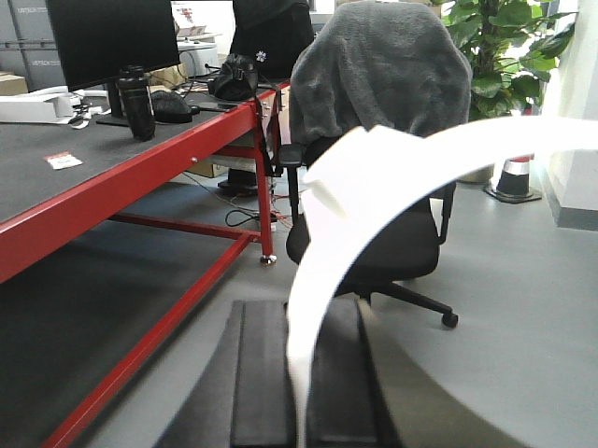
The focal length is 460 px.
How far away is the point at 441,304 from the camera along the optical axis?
5.700ft

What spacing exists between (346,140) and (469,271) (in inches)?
85.00

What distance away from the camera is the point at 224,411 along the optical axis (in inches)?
2.88

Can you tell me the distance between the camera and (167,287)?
2120 mm

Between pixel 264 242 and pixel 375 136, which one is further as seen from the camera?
pixel 264 242

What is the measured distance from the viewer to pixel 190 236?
255.6 cm

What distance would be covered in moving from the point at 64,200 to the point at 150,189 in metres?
0.282

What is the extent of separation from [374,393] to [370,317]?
0.024m

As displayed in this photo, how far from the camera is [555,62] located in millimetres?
2701

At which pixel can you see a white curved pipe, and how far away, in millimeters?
(329,253), 95 millimeters

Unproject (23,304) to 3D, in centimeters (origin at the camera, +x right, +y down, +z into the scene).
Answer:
(-121.9, 42.6, 206.4)

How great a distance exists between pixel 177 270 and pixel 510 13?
6.977 feet

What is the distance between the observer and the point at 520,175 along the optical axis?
2.706 metres

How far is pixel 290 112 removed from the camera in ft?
5.944

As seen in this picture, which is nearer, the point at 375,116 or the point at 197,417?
the point at 197,417

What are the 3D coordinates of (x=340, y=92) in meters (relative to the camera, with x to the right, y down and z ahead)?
(0.153, -0.432, 1.723)

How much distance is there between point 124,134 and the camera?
4.833ft
